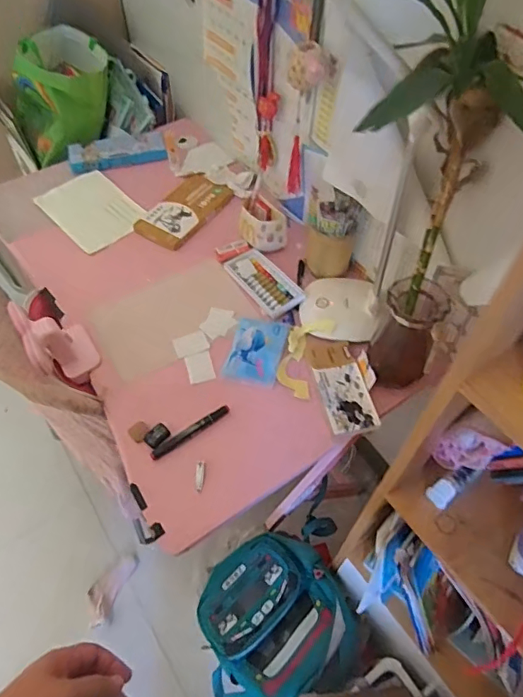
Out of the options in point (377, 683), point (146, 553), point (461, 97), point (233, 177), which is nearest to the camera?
point (461, 97)

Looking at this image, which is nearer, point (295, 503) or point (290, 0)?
point (290, 0)

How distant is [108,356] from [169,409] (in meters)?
0.164

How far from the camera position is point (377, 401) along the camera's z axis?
836 mm

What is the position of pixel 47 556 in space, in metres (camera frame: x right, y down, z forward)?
(-0.643, 0.625, 1.476)

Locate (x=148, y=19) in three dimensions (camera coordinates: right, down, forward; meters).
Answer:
(-0.305, -0.887, 1.314)

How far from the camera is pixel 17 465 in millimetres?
1595

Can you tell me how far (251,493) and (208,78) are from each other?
969 mm

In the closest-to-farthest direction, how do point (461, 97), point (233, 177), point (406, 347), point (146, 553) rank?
point (461, 97)
point (406, 347)
point (233, 177)
point (146, 553)

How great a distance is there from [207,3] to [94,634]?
4.996ft

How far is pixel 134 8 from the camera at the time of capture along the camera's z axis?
1.330m

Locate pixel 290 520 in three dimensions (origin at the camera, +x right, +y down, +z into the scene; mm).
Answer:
(69, 412, 1178)

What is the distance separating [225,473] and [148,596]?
0.776m

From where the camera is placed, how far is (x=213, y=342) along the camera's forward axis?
920mm

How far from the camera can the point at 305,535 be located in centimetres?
114.3

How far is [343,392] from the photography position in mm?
852

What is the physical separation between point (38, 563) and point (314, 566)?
0.918 meters

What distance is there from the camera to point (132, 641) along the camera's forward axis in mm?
1289

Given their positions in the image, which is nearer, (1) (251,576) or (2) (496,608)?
(2) (496,608)

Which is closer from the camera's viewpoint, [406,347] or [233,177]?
[406,347]

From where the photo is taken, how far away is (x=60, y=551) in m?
1.473

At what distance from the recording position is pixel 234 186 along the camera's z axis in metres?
1.180

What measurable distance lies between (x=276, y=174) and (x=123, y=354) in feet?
1.768
